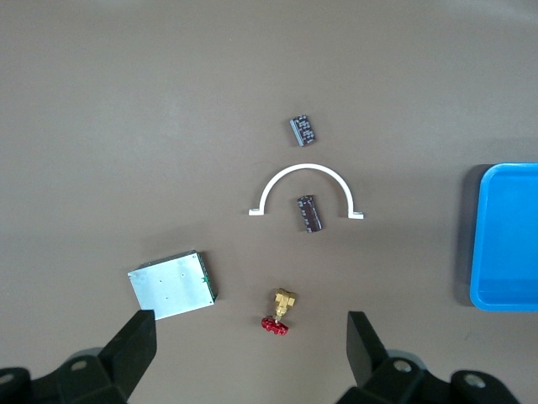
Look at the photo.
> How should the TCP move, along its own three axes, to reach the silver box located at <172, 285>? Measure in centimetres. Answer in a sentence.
The fingertips will meet the silver box located at <172, 285> after a gripper-frame move of 16.5 centimetres left, 11.4 centimetres down and 40.0 centimetres forward.
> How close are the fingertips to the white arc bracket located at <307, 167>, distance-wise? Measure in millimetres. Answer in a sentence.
The distance separating the white arc bracket located at <307, 167> from the fingertips is 415 millimetres.
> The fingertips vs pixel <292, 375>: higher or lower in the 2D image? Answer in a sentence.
The fingertips are higher in the 2D image.
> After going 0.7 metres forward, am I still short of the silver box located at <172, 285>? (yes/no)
no
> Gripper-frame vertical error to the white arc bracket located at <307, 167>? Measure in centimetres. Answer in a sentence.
The up/down offset of the white arc bracket located at <307, 167> from the tool axis, in the gripper's frame, is 9.3 centimetres up.
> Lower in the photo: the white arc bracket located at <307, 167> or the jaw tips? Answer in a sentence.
In the photo, the jaw tips appear lower than the white arc bracket located at <307, 167>.
